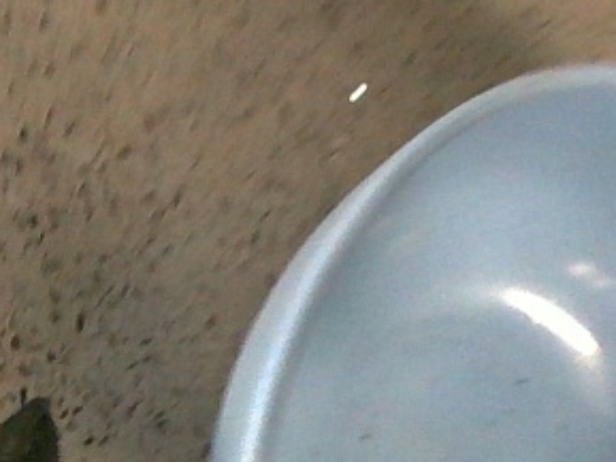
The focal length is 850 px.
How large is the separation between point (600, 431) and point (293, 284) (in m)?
0.099

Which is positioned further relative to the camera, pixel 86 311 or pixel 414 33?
pixel 414 33

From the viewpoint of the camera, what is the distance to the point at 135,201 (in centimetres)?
15.0

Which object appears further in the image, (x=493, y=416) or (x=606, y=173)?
(x=493, y=416)

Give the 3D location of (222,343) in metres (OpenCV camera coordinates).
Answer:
(-0.015, 0.020, 0.154)

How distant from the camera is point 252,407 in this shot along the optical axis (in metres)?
0.098

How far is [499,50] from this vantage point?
0.640ft

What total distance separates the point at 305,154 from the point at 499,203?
0.039 metres

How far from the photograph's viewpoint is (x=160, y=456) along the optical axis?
0.477ft

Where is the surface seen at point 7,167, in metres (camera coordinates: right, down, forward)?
(-0.050, -0.011, 0.141)

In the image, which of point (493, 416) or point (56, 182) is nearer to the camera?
point (56, 182)

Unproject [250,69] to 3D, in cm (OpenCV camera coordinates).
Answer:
(-1.1, -3.1, 16.5)

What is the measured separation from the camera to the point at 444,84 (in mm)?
186

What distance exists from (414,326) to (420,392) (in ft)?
0.043

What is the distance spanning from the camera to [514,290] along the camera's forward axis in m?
0.170

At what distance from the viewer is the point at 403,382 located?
0.167 meters

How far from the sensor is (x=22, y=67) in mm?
144

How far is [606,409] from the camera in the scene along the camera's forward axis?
0.176 metres

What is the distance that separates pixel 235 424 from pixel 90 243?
5.4 centimetres

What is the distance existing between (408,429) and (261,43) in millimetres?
81

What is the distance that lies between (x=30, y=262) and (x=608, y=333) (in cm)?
11.4
